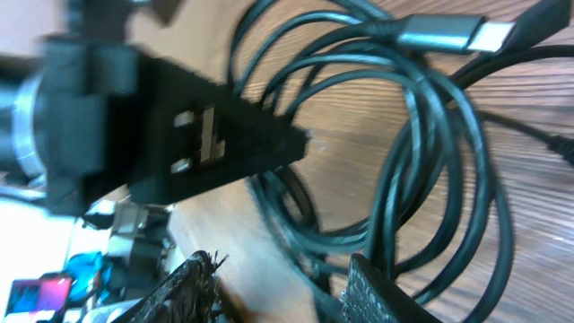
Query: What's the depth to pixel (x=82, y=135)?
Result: 3.8 inches or so.
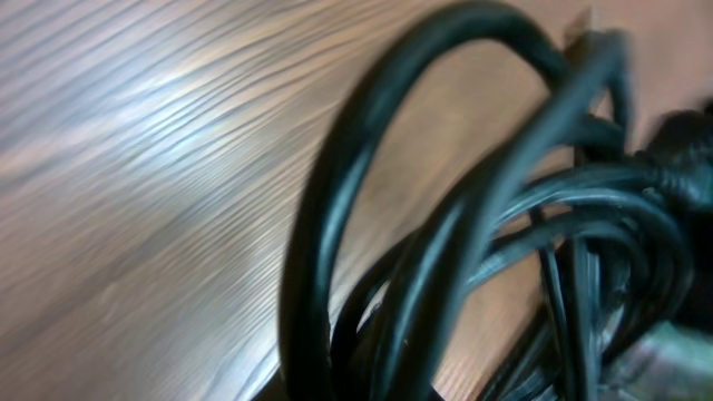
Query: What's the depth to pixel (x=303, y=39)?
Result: 10.0 inches or so.
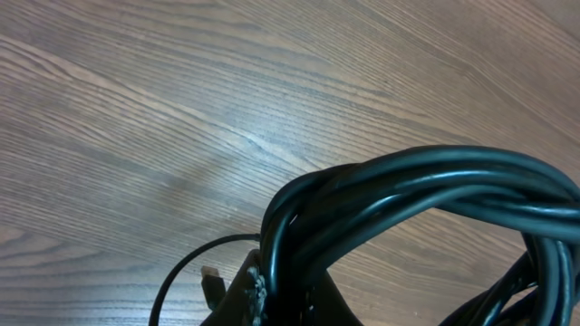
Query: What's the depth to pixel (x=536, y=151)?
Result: 18.7 inches or so.
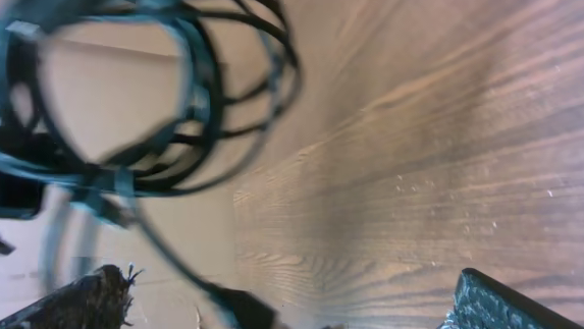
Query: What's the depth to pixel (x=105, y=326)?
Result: 3.3 inches or so.
